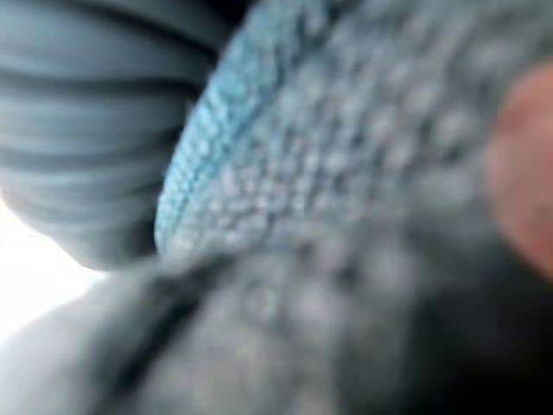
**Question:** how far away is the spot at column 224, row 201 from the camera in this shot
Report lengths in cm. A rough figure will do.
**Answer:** 7 centimeters

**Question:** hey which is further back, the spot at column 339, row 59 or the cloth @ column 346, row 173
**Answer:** the cloth @ column 346, row 173

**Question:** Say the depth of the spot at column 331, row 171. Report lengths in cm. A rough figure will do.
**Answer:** 10 centimeters

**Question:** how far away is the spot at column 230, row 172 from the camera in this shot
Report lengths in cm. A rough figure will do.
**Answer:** 7 centimeters

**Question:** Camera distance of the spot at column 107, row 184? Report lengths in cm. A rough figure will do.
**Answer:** 8 centimeters

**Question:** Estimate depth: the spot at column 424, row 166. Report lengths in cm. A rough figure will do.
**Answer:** 8 centimeters

